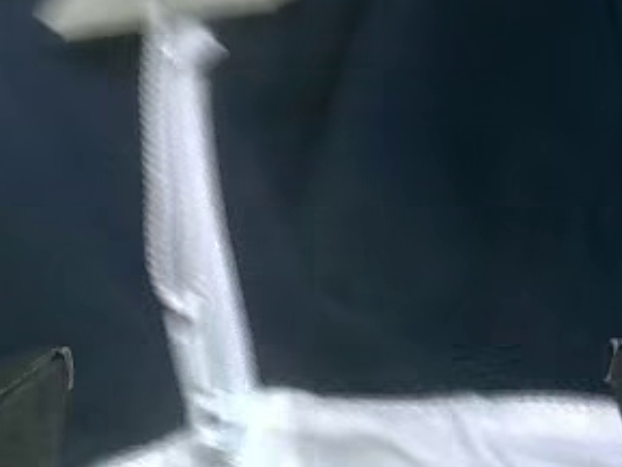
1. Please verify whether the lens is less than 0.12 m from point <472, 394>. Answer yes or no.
No.
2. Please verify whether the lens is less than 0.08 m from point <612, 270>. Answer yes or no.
No.
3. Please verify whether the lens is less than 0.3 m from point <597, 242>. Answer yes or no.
Yes.
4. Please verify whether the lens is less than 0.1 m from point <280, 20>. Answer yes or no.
No.
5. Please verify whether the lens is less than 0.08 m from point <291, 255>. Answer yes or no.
No.
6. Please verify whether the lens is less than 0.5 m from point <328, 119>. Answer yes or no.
Yes.
